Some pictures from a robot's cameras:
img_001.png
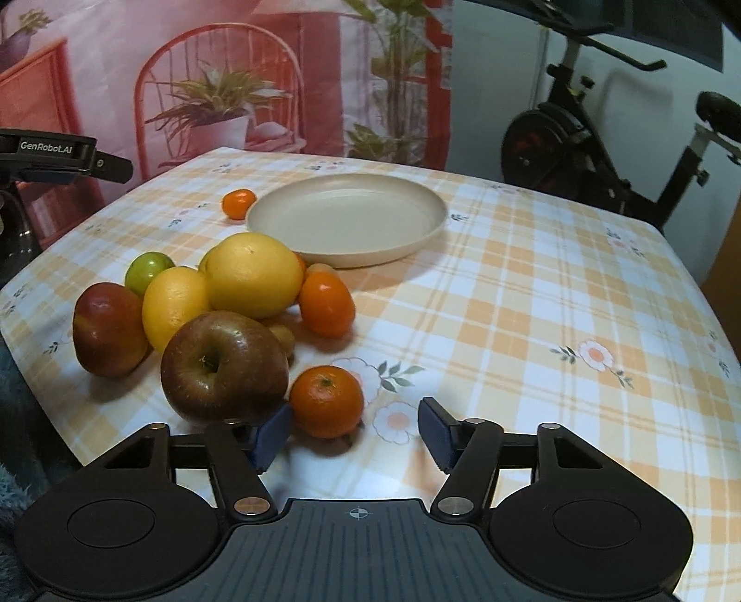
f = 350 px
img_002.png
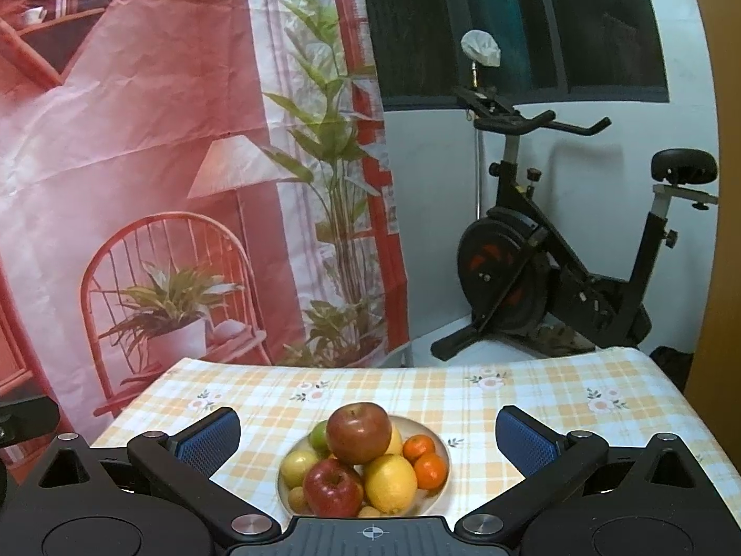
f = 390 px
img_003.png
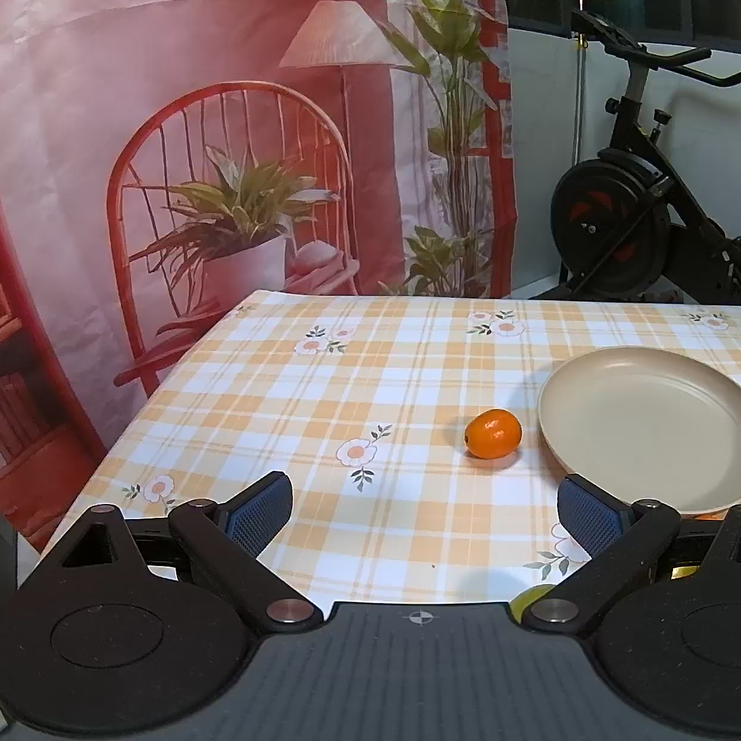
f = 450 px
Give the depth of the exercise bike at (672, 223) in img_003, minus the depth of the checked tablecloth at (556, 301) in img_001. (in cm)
90.7 cm
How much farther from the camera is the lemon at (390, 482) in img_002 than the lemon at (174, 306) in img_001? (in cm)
16.7 cm
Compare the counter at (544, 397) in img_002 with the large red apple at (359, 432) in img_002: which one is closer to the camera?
the large red apple
